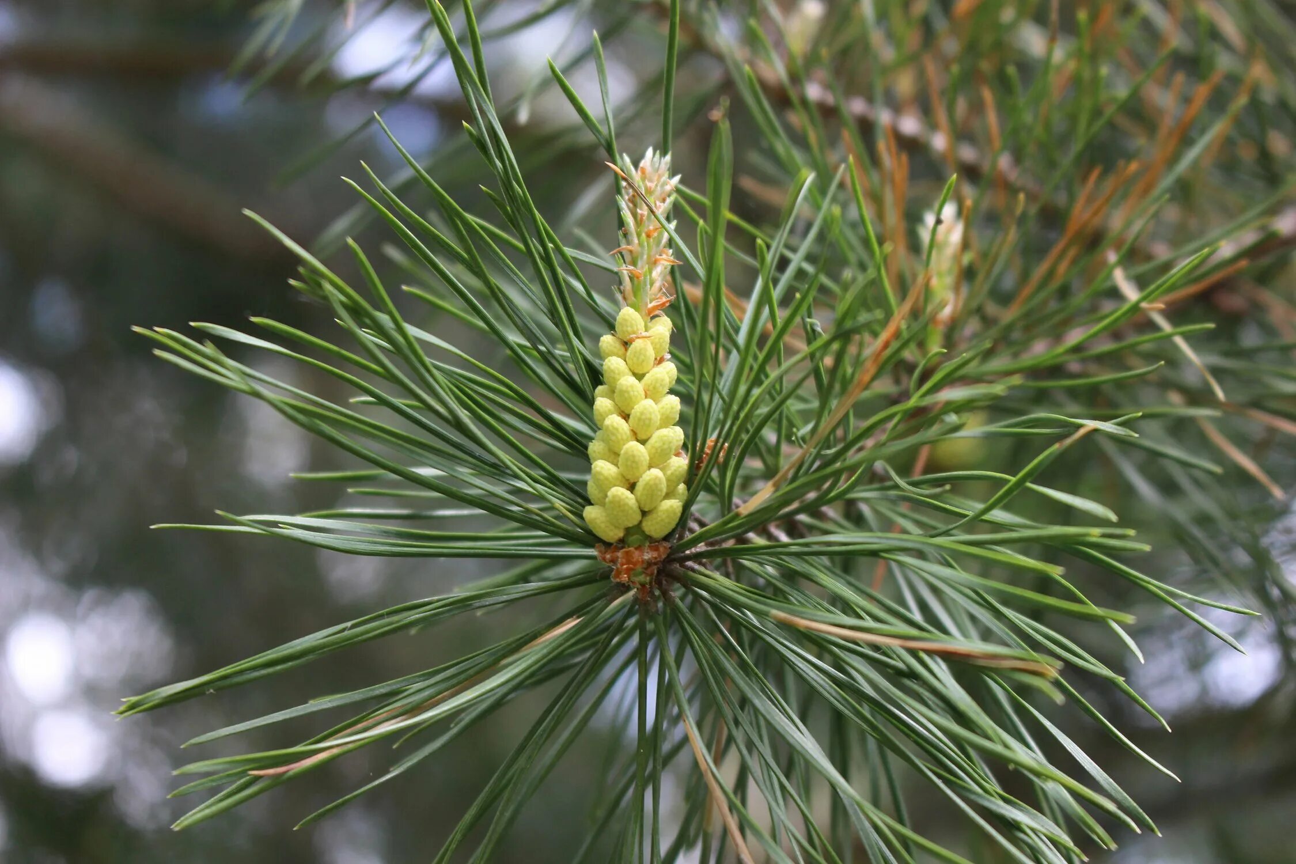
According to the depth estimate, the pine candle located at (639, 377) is 5.7 in from the camera.
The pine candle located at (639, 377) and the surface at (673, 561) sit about 0.9 in from each other.
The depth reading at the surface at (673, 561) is 5.8 in.
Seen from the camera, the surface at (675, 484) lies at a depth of 5.7 in.
